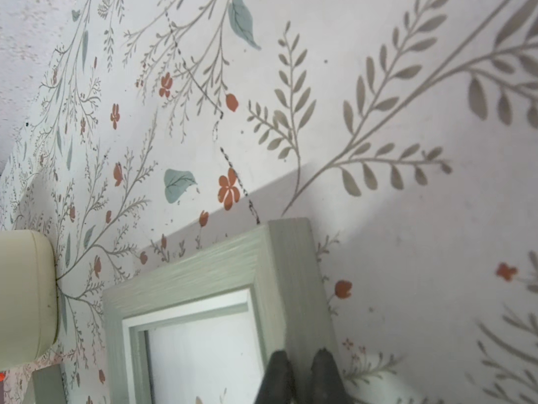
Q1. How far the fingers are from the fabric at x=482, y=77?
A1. 3.5 in.

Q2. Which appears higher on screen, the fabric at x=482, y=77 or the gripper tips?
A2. The fabric at x=482, y=77.

